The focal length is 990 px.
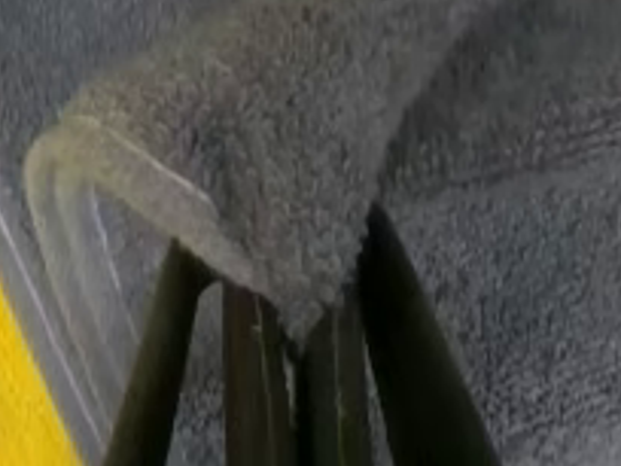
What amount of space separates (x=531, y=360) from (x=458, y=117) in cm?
5.2

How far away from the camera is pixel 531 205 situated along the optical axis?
0.620 ft

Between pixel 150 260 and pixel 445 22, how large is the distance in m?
0.060

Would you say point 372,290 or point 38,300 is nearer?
point 372,290

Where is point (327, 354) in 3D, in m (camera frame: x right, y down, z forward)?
(0.001, 0.013, 0.103)

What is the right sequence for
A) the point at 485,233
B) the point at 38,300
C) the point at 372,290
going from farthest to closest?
1. the point at 485,233
2. the point at 38,300
3. the point at 372,290

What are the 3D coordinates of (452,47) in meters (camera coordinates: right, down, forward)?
(0.022, -0.030, 0.168)

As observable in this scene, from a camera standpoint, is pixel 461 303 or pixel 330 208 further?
pixel 461 303

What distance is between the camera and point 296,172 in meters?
0.120

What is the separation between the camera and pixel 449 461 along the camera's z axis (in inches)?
3.76

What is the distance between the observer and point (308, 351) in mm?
104

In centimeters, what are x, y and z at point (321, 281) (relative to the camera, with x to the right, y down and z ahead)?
(0.1, 0.5, 10.9)

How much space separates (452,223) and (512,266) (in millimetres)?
16

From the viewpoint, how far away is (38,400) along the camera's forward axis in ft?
0.547

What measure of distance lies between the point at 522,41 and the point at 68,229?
8.5 cm

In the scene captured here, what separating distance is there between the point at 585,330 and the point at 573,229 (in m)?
0.020

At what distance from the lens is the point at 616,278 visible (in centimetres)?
19.9

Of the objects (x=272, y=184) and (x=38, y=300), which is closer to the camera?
(x=272, y=184)

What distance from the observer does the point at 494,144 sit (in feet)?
0.580

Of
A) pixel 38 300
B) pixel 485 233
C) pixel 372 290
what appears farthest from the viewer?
pixel 485 233

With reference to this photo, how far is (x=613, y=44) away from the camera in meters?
0.182

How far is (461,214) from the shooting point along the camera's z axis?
18.5cm
